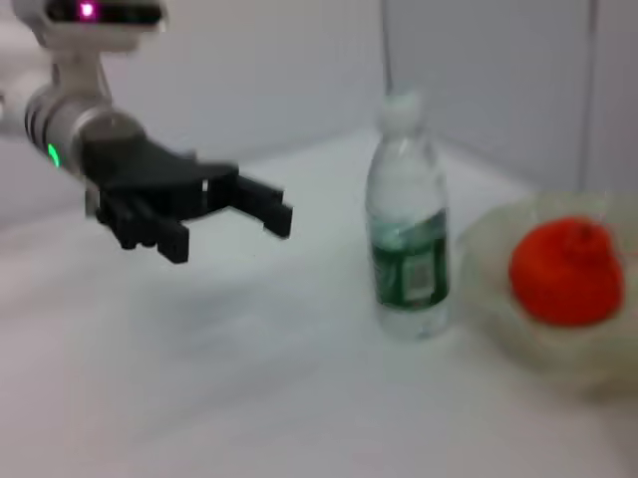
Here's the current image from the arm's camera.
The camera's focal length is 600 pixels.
(1) What's the distance to the bottle from the camera position?
(A) 621mm (B) 904mm (C) 427mm (D) 1315mm
Solution: C
(2) How much jaw opening does the bottle require?
(A) 39mm (B) 57mm (C) 124mm (D) 84mm
Solution: B
